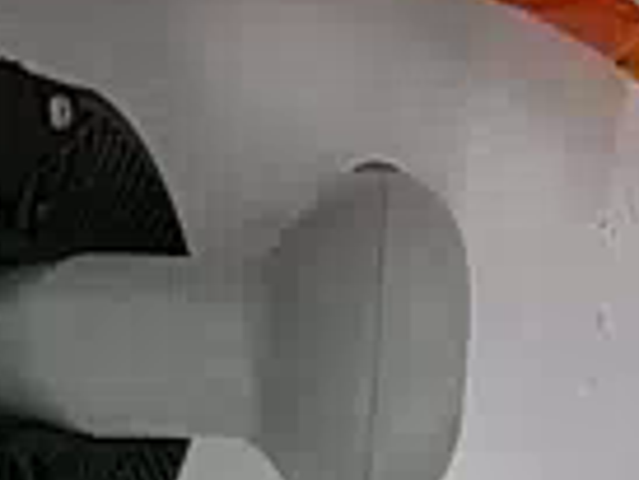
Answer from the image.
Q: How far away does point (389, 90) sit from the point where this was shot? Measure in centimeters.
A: About 26.1cm.
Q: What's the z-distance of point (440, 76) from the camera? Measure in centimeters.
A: About 26.7cm.
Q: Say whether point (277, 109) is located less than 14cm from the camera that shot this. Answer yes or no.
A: no
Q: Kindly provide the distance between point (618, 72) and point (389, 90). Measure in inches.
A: About 3.1in, straight-line.
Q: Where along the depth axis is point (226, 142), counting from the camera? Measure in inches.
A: Looks like 9.6in.
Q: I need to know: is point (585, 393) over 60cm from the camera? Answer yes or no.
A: no
